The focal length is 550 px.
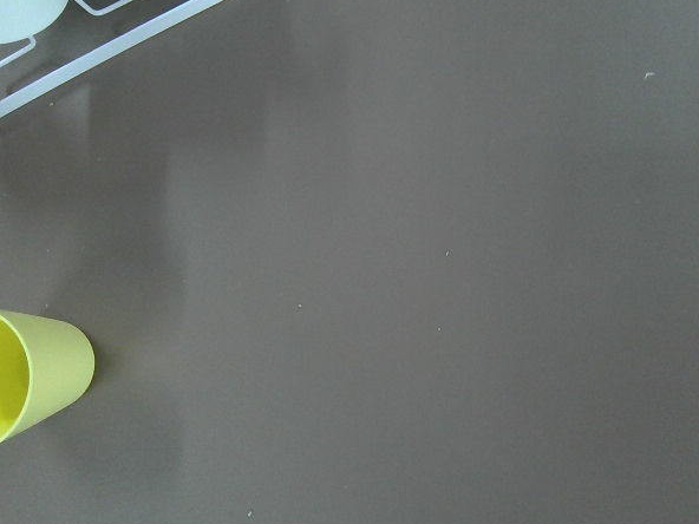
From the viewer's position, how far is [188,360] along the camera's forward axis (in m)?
0.355

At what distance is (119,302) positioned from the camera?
360 mm

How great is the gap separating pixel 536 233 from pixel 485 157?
59 millimetres

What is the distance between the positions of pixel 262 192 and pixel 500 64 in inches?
6.99

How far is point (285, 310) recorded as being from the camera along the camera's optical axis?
354 millimetres

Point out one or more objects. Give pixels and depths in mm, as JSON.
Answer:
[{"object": "yellow cup", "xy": [17, 375], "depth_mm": 357}]

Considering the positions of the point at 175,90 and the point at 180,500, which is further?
the point at 175,90

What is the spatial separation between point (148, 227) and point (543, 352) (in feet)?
0.876

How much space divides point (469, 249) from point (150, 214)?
0.210 metres

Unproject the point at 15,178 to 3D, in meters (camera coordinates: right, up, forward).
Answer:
(-0.224, 0.056, 0.372)

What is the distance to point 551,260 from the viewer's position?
347mm

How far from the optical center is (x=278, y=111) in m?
0.365

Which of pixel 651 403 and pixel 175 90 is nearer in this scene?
pixel 651 403

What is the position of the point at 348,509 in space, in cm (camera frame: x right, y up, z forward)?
(0.0, -15.4, 34.1)

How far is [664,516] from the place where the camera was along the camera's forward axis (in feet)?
1.083

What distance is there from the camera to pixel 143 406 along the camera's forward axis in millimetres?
354

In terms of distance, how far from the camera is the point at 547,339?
34.3 centimetres
